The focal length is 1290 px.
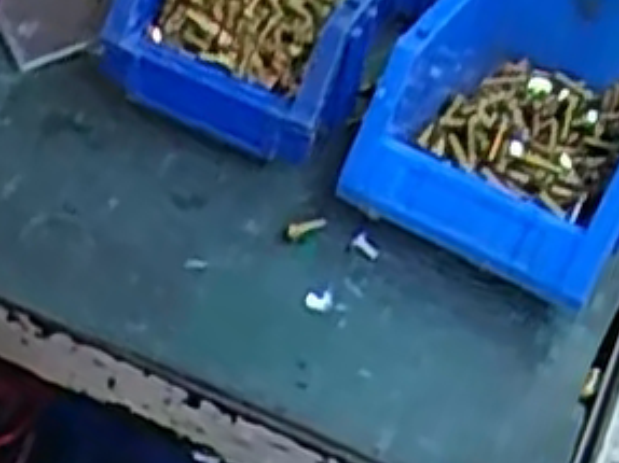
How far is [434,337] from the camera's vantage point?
1.666ft

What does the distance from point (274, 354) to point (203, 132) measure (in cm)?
10.9

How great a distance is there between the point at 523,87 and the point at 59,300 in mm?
245

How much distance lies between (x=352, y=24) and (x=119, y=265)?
13.5cm

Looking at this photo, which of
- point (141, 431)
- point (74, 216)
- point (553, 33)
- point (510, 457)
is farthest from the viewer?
point (141, 431)

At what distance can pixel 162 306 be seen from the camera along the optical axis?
1.652 ft

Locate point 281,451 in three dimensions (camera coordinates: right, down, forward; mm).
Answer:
(-10, 79, 470)

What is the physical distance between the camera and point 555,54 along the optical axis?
607mm

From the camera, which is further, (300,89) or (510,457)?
(300,89)

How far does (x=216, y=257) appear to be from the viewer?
0.516 meters

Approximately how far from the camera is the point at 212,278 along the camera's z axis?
51.3 centimetres

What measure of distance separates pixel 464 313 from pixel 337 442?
8.2 cm

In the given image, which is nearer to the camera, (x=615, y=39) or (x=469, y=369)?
(x=469, y=369)

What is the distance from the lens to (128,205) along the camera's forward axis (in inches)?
20.98

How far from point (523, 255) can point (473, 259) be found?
0.069ft

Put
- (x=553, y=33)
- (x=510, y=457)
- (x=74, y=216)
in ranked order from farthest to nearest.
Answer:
(x=553, y=33) > (x=74, y=216) > (x=510, y=457)

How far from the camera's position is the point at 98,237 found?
20.54 inches

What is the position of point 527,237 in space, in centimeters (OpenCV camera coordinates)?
(8.3, 0.2, 49.8)

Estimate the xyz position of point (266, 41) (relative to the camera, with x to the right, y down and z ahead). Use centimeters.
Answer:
(-1.8, -8.0, 54.0)

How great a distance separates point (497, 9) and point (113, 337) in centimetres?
23.1

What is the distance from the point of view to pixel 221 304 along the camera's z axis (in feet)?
1.664

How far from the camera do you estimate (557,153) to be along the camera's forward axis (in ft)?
1.828

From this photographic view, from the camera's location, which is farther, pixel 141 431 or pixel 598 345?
pixel 141 431
